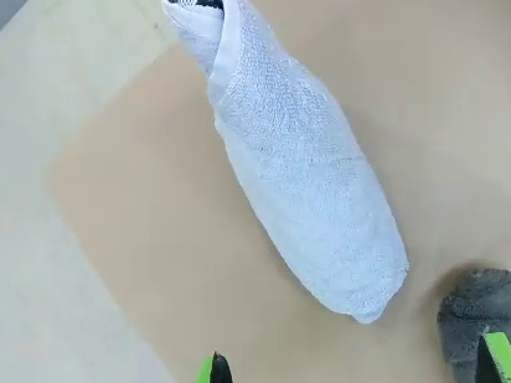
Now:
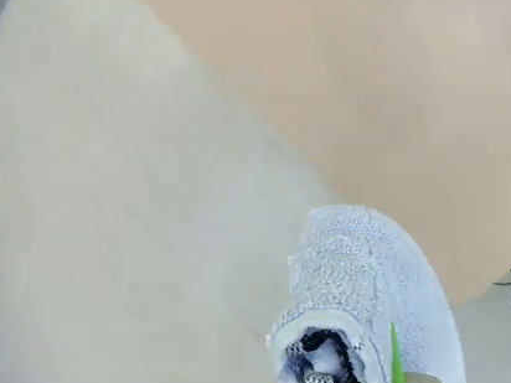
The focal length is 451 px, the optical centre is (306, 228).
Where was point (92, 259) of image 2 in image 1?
[15, 357]
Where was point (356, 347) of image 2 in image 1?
moved
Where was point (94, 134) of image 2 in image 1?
[36, 232]
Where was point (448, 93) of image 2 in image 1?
out of view
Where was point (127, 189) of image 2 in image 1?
[60, 299]
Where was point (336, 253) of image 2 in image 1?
moved
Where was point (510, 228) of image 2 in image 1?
out of view
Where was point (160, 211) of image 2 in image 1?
[91, 331]
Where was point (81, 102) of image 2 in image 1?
[28, 193]
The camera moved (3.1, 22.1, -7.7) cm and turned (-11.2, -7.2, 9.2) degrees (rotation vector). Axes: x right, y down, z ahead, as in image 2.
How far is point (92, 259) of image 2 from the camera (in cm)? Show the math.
Same point in image 1: (15, 357)
Lens distortion: too large to triangulate
Depth ≈ 170.7 cm
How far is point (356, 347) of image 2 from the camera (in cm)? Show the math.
Same point in image 1: it moved, so can't triangulate
Depth ≈ 11.1 cm
